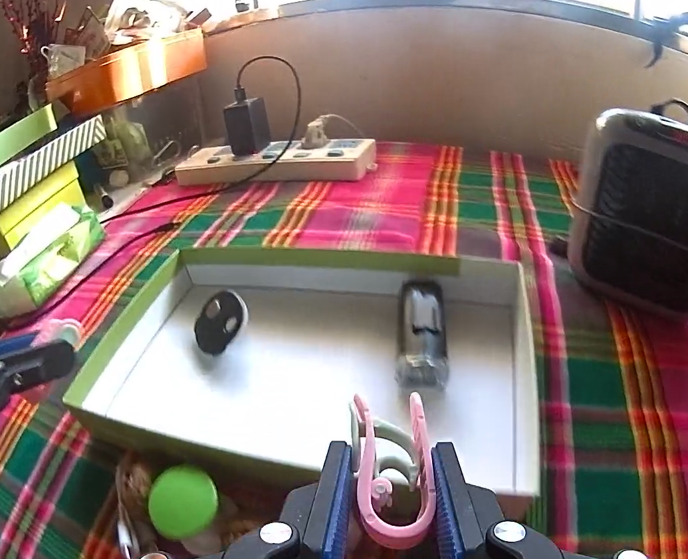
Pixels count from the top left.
**Question:** What distance separates pixel (x=655, y=337) from the camera in centimeters?
**Answer:** Depth: 21.4 centimetres.

**Question:** What depth does the camera see pixel (x=506, y=334) at in centimeters?
**Answer:** Roughly 22.8 centimetres from the viewpoint.

**Question:** Could you tell me how far apart pixel (x=655, y=337) and pixel (x=566, y=224) really are in centimeters?
**Answer:** Roughly 15.1 centimetres.

**Question:** Which of the two, pixel (x=443, y=523) or pixel (x=566, y=224), is further from the camera?
**Answer:** That would be pixel (x=566, y=224).

**Question:** In terms of depth, which comes first from the camera: pixel (x=436, y=250) or pixel (x=449, y=312)?
**Answer:** That's pixel (x=449, y=312).

**Question:** Find the real distance, not the image one, between pixel (x=449, y=312) and pixel (x=643, y=357). Use centimeters.
**Answer:** It's about 13.1 centimetres.

**Question:** Give the depth of pixel (x=643, y=357) relative to the camera. Use centimeters.
**Answer:** Its depth is about 20.2 centimetres.

